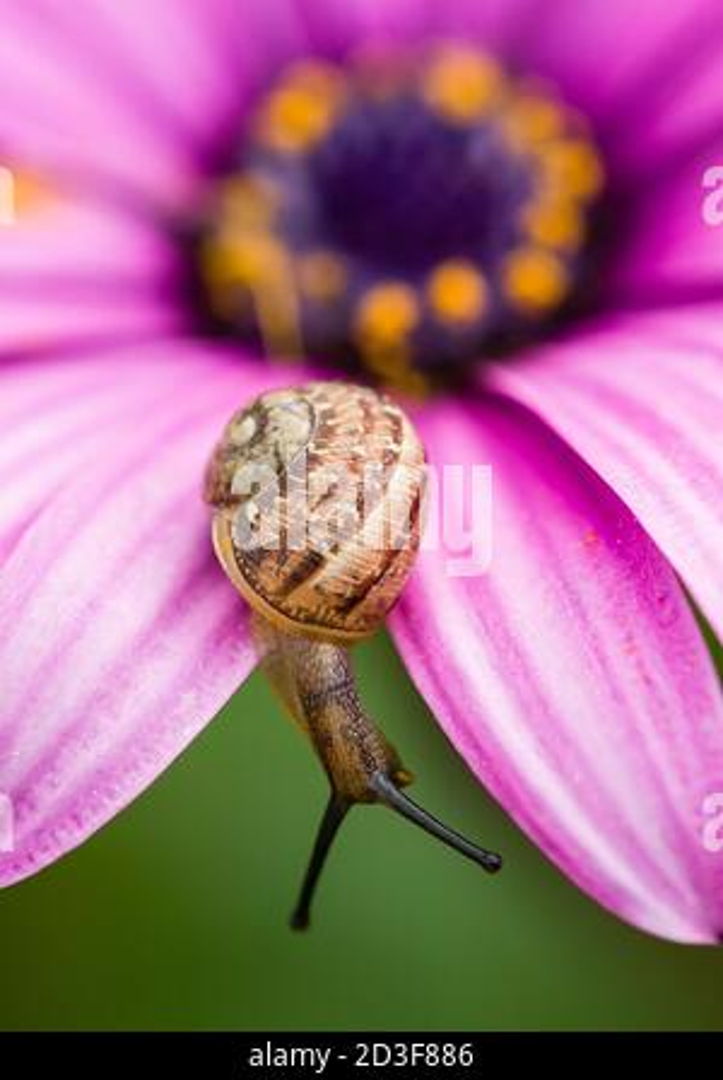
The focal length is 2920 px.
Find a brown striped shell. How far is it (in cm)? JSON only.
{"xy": [319, 507], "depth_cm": 9.8}
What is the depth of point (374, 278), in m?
0.120
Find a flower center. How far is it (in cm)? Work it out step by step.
Location: (403, 213)
Opposite edges: (201, 266), (596, 160)
Apparent span = sqrt((596 - 201)^2 + (266 - 160)^2) = 409 px
True span: about 1.7 cm
Depth = focal length * true span / apparent span = 2920 * 1.7 / 409 = 12.1 cm
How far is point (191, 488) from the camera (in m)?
0.105
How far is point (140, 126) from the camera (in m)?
0.125
